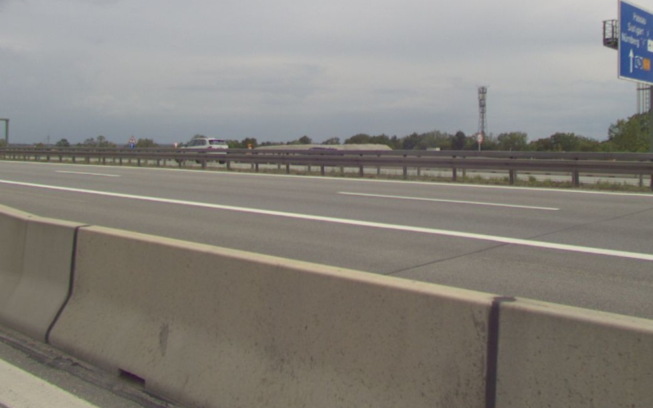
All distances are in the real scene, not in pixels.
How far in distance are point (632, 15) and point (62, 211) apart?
33.0 m

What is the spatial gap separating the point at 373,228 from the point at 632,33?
31495 millimetres

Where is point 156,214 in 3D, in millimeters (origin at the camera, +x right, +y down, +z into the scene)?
(-3327, 176, 13205)

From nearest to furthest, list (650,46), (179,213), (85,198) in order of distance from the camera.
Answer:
1. (179,213)
2. (85,198)
3. (650,46)

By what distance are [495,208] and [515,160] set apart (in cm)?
598

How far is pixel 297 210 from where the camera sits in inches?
533

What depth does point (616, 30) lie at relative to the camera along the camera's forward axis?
3425cm

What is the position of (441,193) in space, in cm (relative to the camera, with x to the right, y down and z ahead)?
(288, -26, 1657)

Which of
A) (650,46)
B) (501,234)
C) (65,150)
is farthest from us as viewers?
(65,150)

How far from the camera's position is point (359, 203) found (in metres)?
14.7

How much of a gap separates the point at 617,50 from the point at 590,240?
29.3 m

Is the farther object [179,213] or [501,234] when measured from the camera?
[179,213]

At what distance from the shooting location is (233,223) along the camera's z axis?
1155cm

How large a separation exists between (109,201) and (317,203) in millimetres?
5184

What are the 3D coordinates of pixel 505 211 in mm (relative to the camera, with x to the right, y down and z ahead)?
(3384, 136, 12496)

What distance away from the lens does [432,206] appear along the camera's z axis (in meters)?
13.8

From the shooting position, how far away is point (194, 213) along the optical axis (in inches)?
520

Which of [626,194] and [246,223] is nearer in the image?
[246,223]

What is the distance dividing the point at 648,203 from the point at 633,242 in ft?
18.1

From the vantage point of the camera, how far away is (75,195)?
18.2 meters

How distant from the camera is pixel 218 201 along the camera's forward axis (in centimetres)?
1551

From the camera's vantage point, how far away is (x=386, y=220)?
11365 millimetres

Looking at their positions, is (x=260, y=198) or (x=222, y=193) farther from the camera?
(x=222, y=193)
